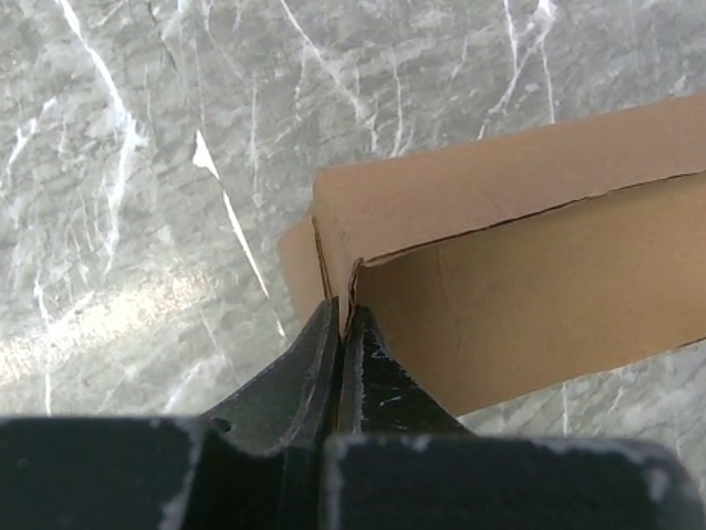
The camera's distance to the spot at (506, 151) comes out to one hundred eighty-one millimetres.
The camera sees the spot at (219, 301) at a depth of three hundred thirty-two millimetres.
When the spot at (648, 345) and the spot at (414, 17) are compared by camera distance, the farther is the spot at (414, 17).
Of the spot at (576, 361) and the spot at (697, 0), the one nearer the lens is the spot at (576, 361).
